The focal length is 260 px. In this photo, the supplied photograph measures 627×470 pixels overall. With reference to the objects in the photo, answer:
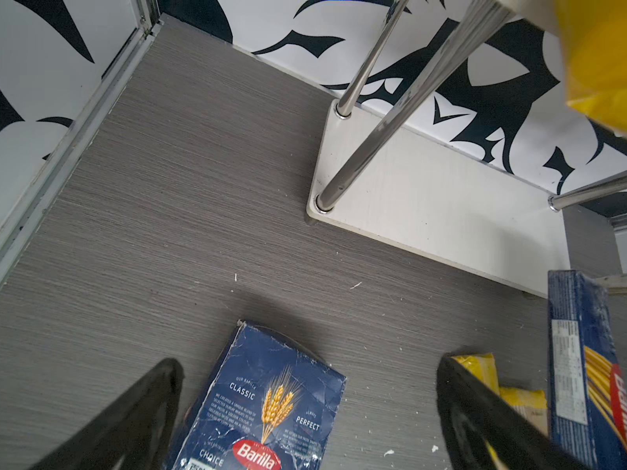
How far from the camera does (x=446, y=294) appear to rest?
1.570 ft

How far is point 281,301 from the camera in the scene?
381 millimetres

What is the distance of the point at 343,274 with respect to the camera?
0.424 m

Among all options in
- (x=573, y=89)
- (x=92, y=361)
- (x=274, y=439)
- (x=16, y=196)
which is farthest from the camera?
(x=16, y=196)

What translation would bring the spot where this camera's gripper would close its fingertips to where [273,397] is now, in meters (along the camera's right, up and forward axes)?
(-0.038, -0.111, 0.180)

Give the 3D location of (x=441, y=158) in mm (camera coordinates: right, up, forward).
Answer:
(228, 129, 476)

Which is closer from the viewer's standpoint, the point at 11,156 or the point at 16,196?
the point at 11,156

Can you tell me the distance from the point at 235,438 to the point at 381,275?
0.964ft

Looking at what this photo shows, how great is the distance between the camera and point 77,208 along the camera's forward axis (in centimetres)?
32.7

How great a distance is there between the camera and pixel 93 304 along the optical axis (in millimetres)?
307

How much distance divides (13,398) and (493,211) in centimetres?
69.3

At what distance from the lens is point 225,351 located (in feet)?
0.935

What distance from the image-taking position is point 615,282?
42.2cm

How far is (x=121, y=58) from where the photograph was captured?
44.4 centimetres

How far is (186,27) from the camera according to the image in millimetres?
451

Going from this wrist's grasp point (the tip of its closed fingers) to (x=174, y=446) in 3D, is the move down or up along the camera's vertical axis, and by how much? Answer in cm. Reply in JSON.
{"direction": "down", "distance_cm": 14.4}

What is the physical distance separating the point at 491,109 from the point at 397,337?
464 mm

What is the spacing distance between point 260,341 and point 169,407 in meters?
0.209

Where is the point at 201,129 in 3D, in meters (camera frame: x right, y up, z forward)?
(-0.181, 0.161, 0.412)

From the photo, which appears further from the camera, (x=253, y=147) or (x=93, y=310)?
(x=253, y=147)

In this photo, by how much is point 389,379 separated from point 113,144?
0.515 m

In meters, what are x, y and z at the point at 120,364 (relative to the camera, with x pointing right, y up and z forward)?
(-0.225, -0.141, 0.301)

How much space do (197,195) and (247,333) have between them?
0.206 metres

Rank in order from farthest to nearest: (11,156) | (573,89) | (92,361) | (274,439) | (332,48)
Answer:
(332,48) > (11,156) > (92,361) > (274,439) > (573,89)

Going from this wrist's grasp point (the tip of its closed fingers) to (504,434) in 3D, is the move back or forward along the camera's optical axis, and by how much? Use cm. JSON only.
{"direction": "back", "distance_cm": 3.6}

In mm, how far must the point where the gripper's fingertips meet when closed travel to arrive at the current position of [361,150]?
205

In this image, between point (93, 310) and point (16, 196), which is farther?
point (16, 196)
